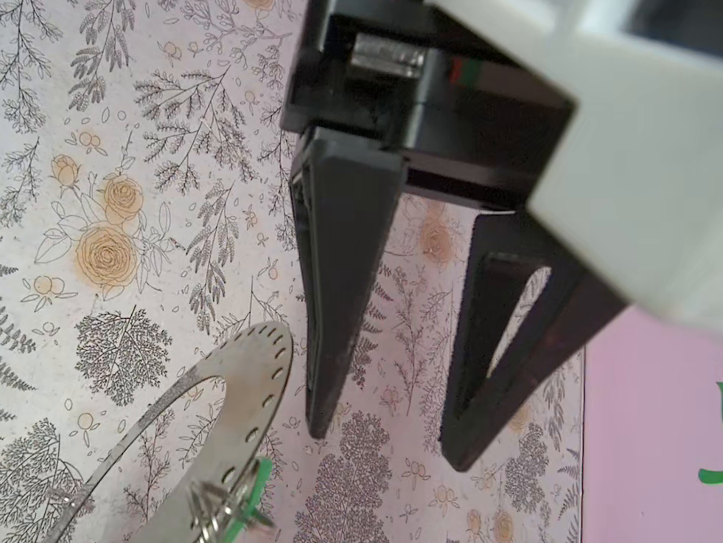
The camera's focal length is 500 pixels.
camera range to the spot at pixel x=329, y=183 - 0.12 metres
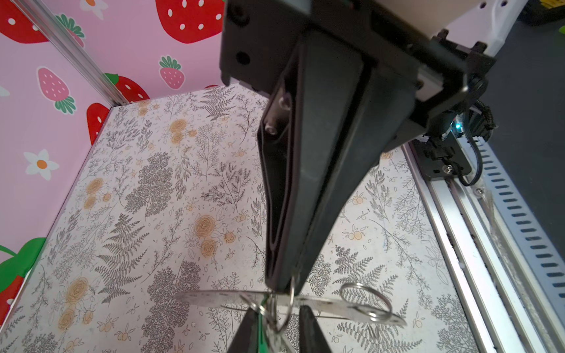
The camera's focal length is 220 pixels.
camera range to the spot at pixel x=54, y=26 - 0.53 metres
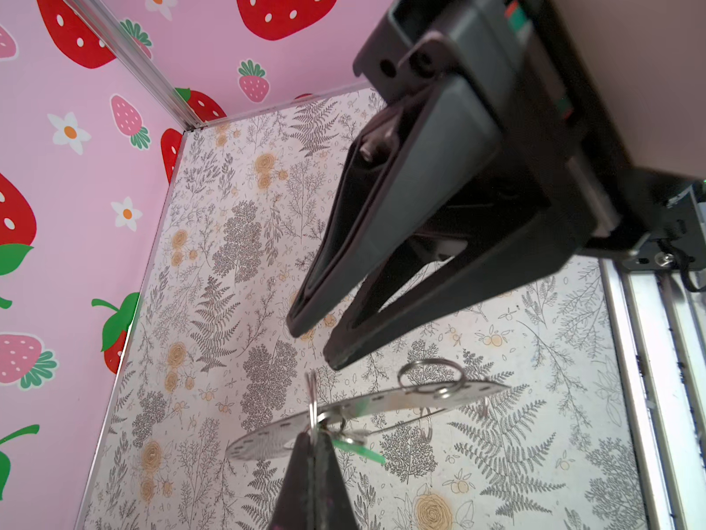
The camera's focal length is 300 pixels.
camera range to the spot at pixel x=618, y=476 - 0.31 metres
